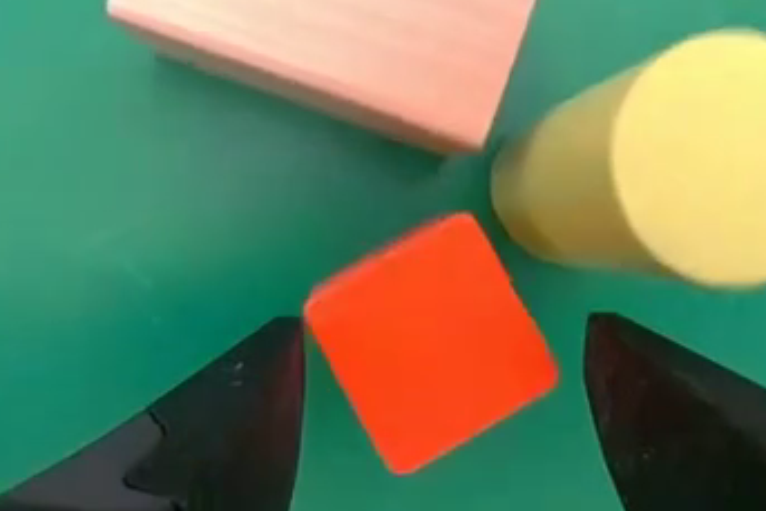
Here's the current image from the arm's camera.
In image coordinates, the gripper lies on the following side of the tan block at (320, 18): right.
The yellow cylinder, compared to the tan block at (320, 18), appears on the right side in the image.
To place the red cube at (432, 338) at the yellow cylinder, the robot would have to move it horizontally to the right in the image.
